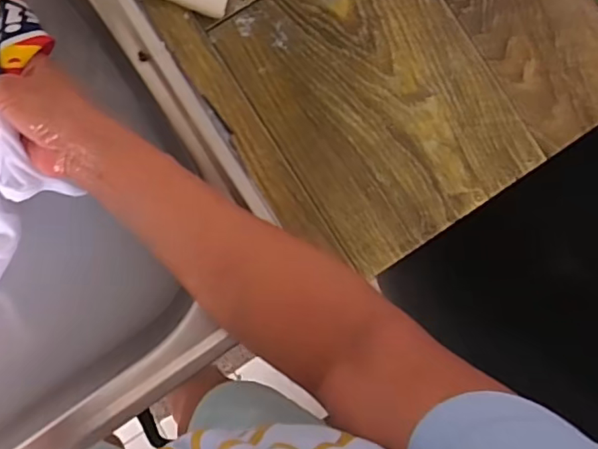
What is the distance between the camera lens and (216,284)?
1.096 feet

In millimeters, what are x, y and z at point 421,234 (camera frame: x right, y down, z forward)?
(86, 4, 428)

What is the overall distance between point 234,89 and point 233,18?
54mm

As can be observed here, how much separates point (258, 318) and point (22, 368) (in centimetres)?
21.9

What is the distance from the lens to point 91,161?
314 mm

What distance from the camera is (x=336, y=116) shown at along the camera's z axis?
1.307 ft

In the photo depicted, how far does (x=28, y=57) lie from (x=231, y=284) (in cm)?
20.7

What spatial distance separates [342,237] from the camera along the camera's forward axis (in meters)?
0.406

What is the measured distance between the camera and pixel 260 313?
33.0 cm

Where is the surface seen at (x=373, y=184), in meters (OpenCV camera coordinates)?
(0.052, -0.032, 0.412)

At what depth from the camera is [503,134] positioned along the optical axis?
44.4cm

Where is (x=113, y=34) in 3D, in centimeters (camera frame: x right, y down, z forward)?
(-13.4, -13.8, 34.6)

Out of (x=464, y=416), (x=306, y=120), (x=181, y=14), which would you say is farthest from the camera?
(x=306, y=120)

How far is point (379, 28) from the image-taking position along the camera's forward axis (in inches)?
15.94

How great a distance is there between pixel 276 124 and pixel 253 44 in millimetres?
62

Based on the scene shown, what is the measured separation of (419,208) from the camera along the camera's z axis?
424 millimetres

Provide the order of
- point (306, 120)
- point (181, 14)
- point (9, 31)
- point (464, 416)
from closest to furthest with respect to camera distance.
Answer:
point (464, 416)
point (9, 31)
point (181, 14)
point (306, 120)

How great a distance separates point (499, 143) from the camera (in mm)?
444

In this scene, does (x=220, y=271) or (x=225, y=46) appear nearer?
(x=220, y=271)

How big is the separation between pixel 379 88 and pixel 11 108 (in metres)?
0.268

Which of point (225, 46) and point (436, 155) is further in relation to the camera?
point (436, 155)

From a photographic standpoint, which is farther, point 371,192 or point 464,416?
point 371,192

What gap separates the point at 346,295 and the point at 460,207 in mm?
147
